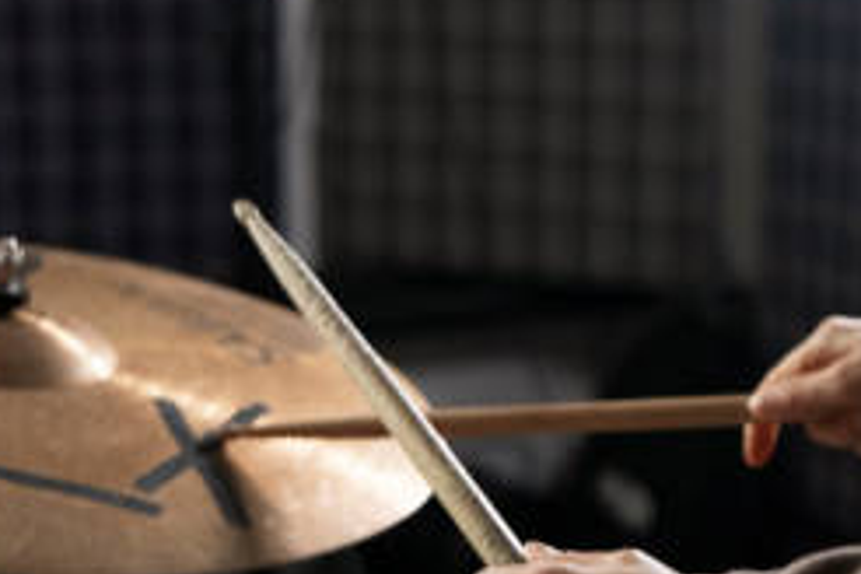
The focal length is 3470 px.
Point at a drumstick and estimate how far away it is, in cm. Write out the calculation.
Location: (523, 421)
Edges: (222, 435), (747, 414)
Size in the image = √((747 - 222)² + (435 - 414)²) = 525 px
Physical size ≈ 24.5 cm
Distance from the camera = focal length × physical size / size in the image = 3470 × 24.5 / 525 = 161.9 cm
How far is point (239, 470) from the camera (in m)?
1.648
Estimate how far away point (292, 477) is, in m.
1.657
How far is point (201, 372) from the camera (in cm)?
171.6
